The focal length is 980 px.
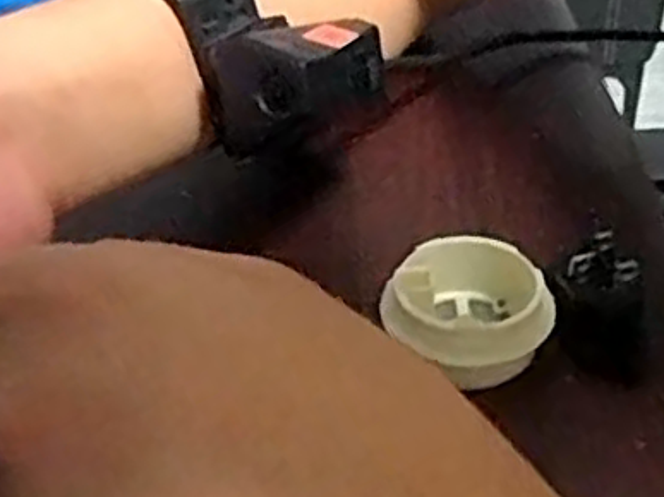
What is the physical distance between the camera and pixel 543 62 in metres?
0.419

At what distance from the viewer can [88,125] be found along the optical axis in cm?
25.1

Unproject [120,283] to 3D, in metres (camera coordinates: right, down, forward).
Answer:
(-0.030, 0.005, 0.138)

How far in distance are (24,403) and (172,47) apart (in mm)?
175

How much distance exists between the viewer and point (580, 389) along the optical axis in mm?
278

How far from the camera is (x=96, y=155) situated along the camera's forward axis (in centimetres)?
25.4

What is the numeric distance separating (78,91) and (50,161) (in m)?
0.023

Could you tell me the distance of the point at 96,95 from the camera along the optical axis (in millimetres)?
256

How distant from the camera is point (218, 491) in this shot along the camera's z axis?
0.128m

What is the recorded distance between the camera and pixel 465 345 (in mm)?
267

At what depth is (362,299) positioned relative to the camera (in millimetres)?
305

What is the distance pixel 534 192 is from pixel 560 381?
86mm

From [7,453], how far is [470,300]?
19.6cm

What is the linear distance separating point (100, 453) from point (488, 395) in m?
0.170

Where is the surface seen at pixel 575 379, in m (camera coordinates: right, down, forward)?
(0.068, 0.037, 0.279)

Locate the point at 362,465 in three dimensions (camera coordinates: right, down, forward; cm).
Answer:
(0.4, 3.0, 13.4)

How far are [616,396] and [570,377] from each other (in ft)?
0.043

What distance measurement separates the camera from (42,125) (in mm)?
237
